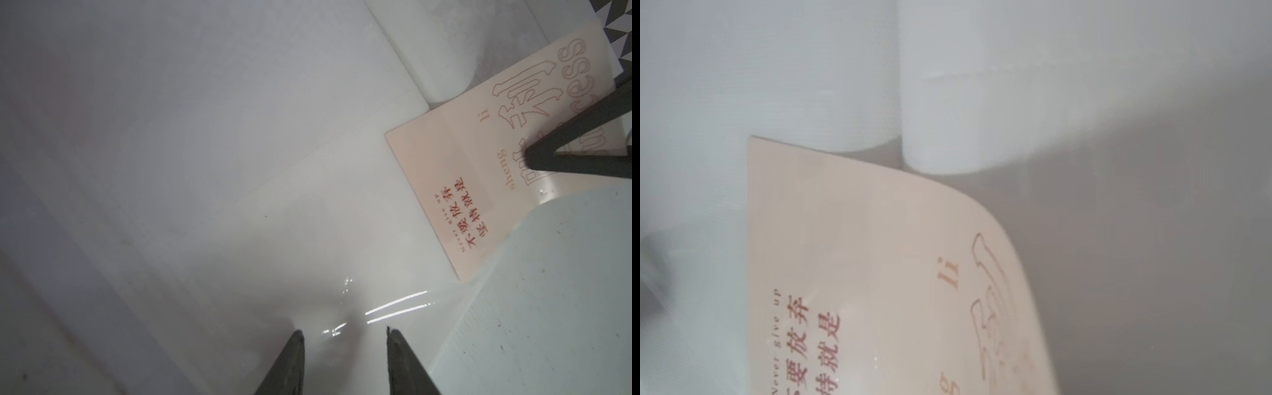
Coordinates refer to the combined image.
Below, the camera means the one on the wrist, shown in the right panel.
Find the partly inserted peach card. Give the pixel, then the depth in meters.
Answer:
(862, 297), 0.123 meters

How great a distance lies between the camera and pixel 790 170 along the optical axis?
0.134m

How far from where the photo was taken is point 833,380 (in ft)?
0.432

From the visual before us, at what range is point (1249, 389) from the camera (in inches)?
3.37

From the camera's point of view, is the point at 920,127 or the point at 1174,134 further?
the point at 920,127

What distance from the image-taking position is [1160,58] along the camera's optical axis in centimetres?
8.9

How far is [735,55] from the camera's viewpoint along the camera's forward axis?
14.6 cm

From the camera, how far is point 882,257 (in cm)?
11.9

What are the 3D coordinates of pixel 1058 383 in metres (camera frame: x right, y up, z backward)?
(0.027, -0.045, -0.103)

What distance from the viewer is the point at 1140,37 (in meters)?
0.090

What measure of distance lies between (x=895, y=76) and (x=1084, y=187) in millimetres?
59

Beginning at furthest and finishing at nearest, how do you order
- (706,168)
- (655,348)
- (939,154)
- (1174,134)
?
(655,348), (706,168), (939,154), (1174,134)

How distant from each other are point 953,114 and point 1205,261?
0.066 meters

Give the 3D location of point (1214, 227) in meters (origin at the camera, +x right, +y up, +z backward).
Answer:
(0.054, -0.006, -0.086)

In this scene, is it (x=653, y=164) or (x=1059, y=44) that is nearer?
(x=1059, y=44)

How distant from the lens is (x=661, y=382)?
19.7 centimetres

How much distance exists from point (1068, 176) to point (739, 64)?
0.389 feet
